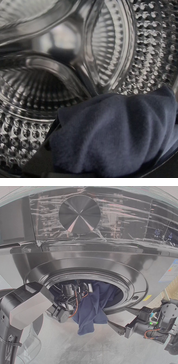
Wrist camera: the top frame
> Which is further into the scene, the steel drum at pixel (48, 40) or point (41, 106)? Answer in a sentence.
The more distant is point (41, 106).
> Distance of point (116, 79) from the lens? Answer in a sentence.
That's 31.2 centimetres.
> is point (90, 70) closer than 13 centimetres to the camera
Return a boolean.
False
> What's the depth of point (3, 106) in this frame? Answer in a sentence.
Point (3, 106) sits about 15.3 centimetres away.
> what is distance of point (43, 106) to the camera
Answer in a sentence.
I'd say 23.2 centimetres.
